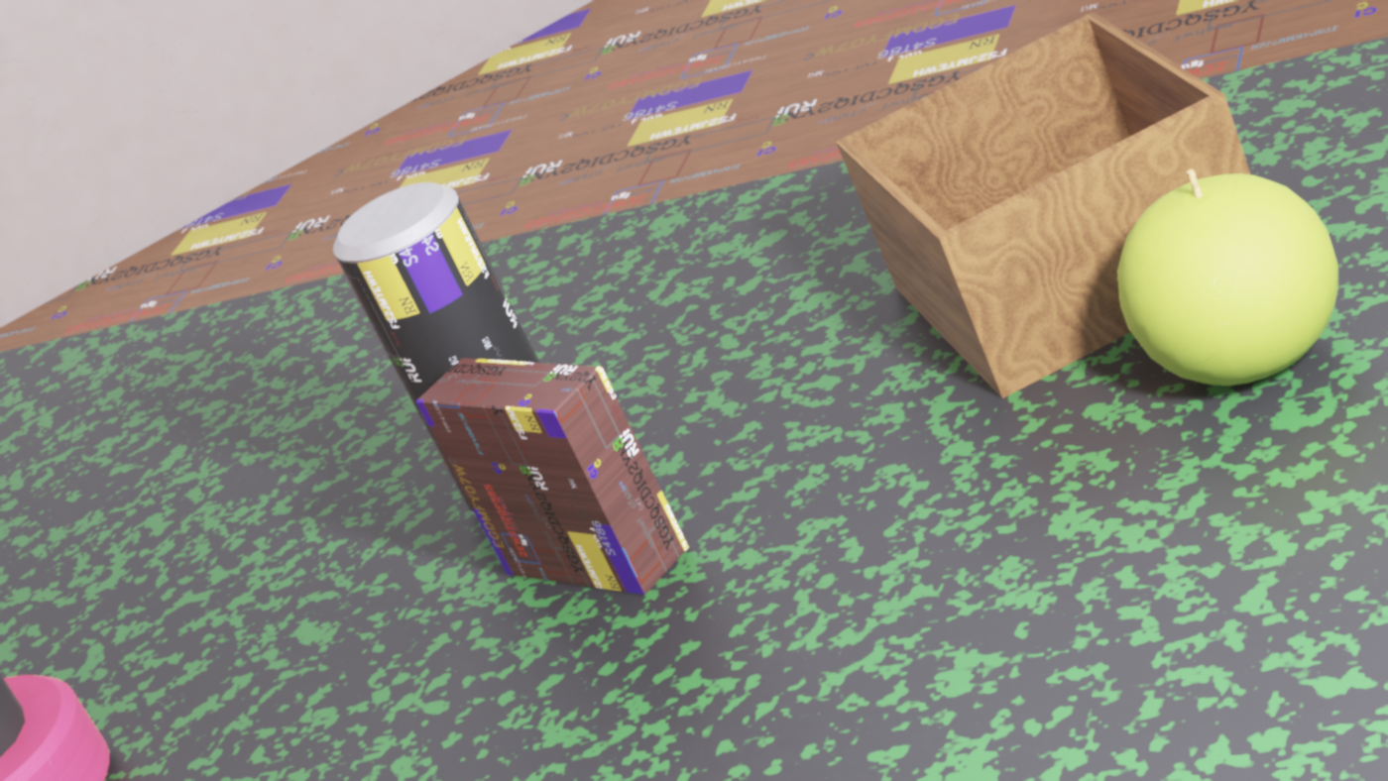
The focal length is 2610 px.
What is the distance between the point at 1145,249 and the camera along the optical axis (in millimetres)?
913

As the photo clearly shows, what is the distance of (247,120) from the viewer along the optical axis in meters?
3.67

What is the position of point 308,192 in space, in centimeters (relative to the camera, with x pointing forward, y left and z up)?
(360.8, 53.2, 27.3)

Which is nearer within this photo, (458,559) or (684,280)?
(458,559)

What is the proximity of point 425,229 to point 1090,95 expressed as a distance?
28.7 centimetres

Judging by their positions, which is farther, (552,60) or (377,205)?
(552,60)

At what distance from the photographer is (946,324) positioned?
1029mm

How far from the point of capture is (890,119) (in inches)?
41.89

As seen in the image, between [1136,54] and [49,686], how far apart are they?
49.3 cm

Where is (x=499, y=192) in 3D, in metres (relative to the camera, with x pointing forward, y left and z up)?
(3.344, 0.249, 0.253)

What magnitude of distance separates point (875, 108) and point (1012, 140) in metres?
2.04

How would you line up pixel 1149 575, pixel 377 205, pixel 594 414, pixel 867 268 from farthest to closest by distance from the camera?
pixel 867 268, pixel 377 205, pixel 594 414, pixel 1149 575

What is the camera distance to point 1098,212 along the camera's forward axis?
97.3cm

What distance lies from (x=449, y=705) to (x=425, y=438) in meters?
0.21

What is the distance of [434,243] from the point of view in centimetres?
100.1

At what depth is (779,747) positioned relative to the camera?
863mm

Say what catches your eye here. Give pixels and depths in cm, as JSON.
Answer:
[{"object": "box", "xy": [554, 473], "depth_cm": 95.8}]

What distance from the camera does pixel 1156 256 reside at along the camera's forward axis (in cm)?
90.8
